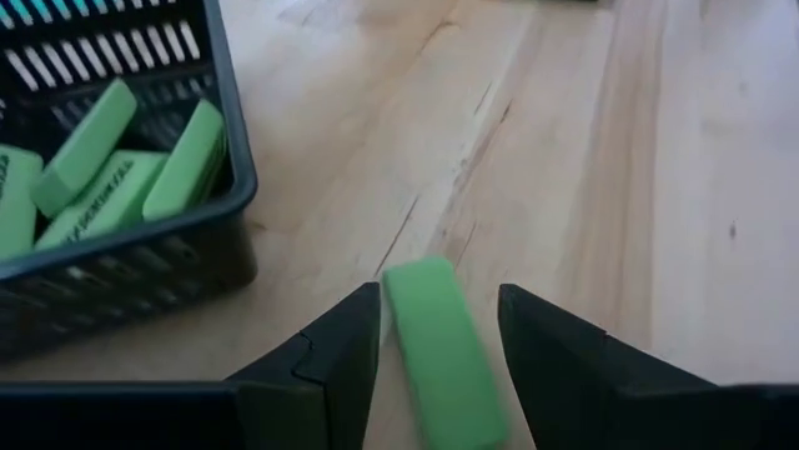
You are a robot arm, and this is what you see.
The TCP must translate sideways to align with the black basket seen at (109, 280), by 7.8 cm to the left.
